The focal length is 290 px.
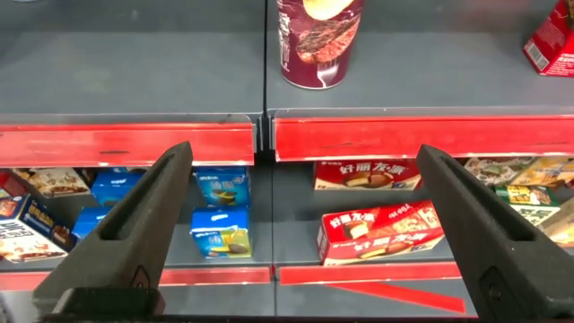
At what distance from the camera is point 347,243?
0.488 metres

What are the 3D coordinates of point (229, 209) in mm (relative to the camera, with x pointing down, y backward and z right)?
(84, -499, -95)

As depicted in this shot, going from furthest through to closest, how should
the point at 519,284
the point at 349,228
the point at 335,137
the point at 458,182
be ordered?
the point at 349,228 → the point at 335,137 → the point at 458,182 → the point at 519,284

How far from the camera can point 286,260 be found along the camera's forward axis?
0.565m

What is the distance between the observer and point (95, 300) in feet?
0.195

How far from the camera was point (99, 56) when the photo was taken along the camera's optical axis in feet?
1.017

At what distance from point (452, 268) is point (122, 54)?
2.122 ft

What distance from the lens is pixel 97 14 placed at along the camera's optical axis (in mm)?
362

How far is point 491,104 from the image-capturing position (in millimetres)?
264

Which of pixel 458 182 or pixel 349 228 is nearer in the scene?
pixel 458 182

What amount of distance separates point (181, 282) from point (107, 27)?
0.457m

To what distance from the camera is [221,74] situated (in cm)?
29.3

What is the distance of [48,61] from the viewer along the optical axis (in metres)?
0.305

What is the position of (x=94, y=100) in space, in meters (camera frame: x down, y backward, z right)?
(-0.055, -0.270, -0.177)

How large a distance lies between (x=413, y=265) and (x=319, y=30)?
500 mm

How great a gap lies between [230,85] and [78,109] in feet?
0.454

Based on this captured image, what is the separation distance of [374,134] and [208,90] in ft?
0.527

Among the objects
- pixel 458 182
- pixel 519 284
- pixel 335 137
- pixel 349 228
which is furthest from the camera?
pixel 349 228

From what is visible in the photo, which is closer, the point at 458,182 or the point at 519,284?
the point at 519,284

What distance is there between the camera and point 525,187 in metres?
0.503

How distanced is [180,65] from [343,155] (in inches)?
7.42

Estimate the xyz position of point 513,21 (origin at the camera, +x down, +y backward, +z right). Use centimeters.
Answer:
(-16.3, -34.2, 27.0)

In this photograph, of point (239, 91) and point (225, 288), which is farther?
point (225, 288)
